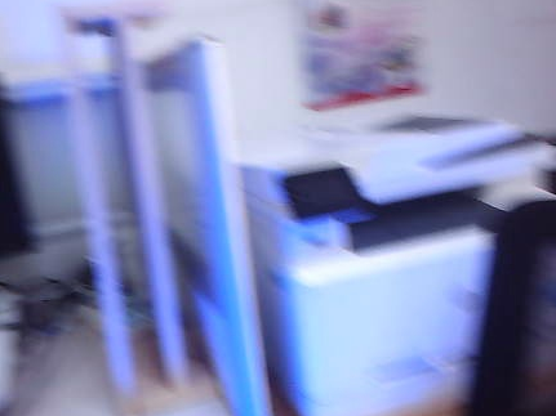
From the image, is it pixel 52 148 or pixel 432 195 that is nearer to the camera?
pixel 432 195

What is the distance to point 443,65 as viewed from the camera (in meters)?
1.48

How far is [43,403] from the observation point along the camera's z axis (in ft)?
2.59

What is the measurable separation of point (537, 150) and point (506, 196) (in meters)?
0.07

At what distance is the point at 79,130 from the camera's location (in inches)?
25.07

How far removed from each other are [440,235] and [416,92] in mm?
796

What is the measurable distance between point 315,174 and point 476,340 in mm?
247

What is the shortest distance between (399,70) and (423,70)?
0.07m

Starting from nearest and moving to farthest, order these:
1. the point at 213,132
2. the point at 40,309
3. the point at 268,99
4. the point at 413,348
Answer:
the point at 213,132, the point at 413,348, the point at 40,309, the point at 268,99

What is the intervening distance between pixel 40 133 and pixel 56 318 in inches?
14.24

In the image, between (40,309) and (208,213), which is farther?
(40,309)

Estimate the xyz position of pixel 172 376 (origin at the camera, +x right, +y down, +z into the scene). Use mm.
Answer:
(-136, 218, 749)

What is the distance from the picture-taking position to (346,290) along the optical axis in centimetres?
69.1

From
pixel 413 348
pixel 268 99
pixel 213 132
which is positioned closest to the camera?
pixel 213 132

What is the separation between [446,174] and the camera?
79.4 cm

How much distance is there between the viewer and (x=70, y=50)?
2.113ft

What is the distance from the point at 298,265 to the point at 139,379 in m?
0.29

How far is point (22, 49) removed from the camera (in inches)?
43.68

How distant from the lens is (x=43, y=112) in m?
1.10

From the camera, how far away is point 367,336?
71.3 cm

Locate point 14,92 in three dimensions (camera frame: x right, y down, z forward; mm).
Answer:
(-490, -217, 1064)

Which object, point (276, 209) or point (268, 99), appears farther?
point (268, 99)

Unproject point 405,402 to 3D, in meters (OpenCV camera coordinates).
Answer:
(0.159, 0.244, 0.751)
